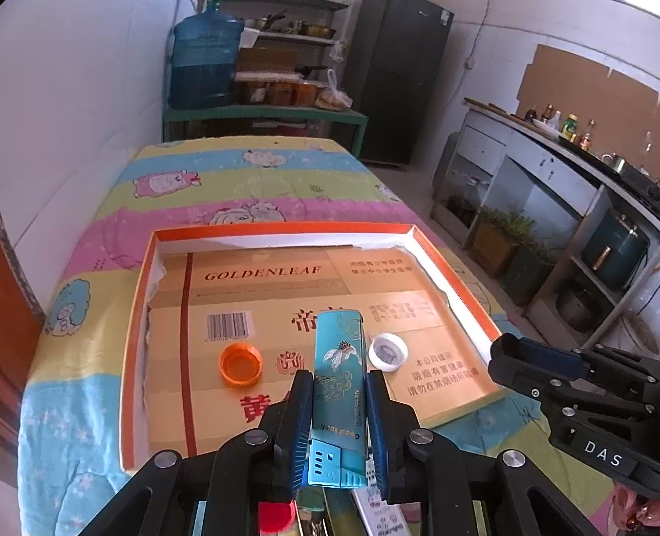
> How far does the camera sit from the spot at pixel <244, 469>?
Estimated at 5.6 cm.
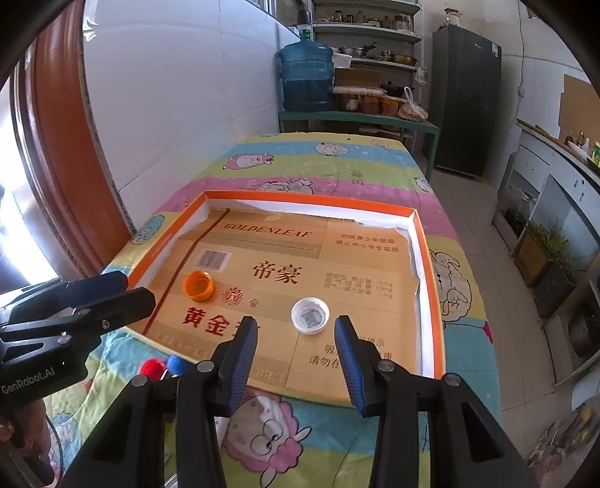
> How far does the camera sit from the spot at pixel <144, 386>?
Estimated at 6.0 cm.
